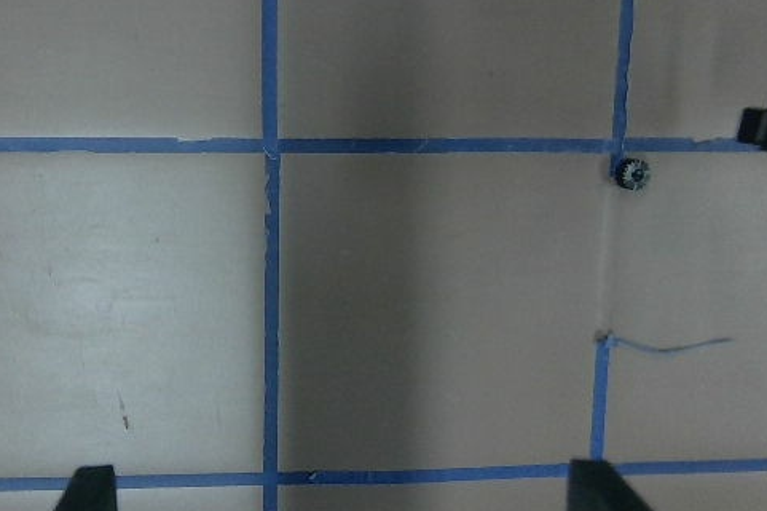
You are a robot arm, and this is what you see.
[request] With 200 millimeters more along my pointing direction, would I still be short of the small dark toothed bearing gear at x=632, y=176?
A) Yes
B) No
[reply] A
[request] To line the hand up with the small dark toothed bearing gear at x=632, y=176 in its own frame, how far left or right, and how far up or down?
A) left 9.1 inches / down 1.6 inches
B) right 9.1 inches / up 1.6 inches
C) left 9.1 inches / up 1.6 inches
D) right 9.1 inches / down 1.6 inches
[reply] B
